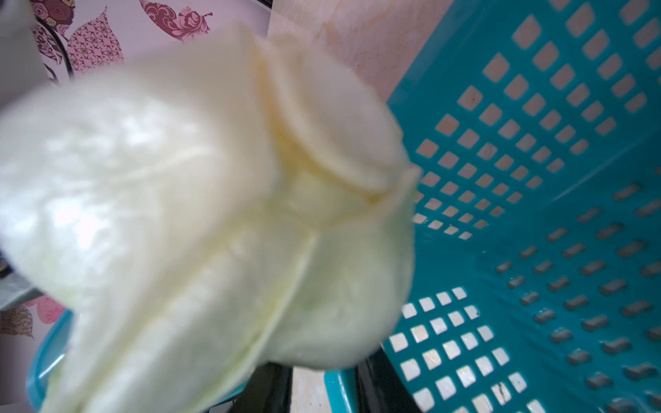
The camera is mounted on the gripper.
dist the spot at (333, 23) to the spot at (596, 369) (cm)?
I'd say 39.5 cm.
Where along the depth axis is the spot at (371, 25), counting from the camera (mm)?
Maybe 263 mm.
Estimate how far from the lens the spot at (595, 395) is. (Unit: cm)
Approximately 10.4 cm.
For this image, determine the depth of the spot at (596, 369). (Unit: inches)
The camera is 4.1 in from the spot at (596, 369).
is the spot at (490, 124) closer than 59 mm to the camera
no
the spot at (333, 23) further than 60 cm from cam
no
